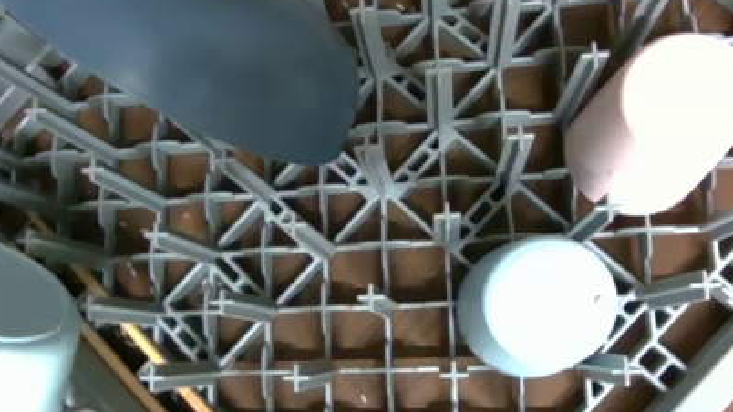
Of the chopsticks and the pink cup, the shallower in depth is the pink cup.
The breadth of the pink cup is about 2.4 in.
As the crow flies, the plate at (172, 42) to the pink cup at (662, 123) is 8.3 in.
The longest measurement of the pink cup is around 3.8 in.
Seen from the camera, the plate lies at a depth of 8.7 in.
